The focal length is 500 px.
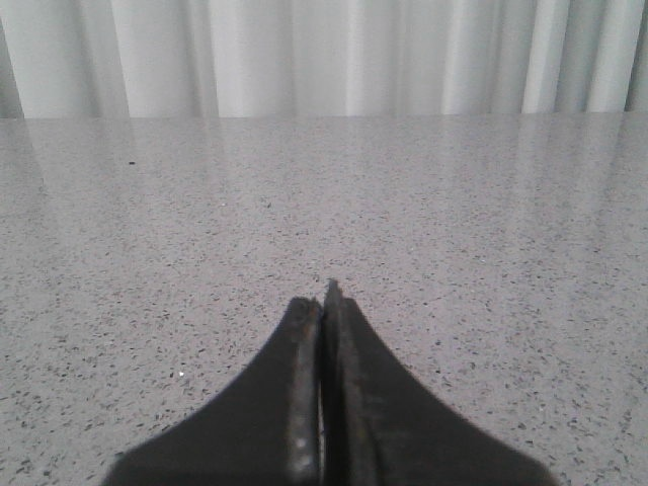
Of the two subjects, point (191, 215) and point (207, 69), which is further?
point (207, 69)

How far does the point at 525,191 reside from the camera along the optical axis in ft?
1.35

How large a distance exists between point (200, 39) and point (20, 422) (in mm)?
573

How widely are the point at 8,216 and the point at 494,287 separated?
36.5 centimetres

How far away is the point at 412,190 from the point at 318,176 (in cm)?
9.2

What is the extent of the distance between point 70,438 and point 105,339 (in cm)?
6.2

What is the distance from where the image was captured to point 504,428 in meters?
0.19

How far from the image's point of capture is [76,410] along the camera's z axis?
20.6cm

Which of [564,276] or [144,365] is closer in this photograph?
[144,365]

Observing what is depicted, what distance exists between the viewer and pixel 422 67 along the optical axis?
67.7 cm

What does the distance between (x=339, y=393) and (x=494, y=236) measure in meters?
0.28

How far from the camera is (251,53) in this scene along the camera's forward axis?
0.67 m

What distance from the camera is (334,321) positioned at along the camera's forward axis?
4.01 inches

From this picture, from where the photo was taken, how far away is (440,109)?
689 mm

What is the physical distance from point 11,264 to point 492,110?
0.60 metres

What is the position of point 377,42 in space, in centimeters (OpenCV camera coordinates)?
(6.9, -23.6, 65.9)

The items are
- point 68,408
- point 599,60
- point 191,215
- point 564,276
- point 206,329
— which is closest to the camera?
point 68,408

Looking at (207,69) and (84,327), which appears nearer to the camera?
(84,327)

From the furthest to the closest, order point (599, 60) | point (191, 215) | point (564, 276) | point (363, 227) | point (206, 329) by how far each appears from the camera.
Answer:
1. point (599, 60)
2. point (191, 215)
3. point (363, 227)
4. point (564, 276)
5. point (206, 329)

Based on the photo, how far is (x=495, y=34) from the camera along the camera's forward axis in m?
0.66

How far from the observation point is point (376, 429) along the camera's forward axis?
63 millimetres

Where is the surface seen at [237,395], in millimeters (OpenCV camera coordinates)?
(-12, 25, 71)

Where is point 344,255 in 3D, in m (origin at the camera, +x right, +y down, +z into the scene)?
(0.013, 0.023, 0.320)
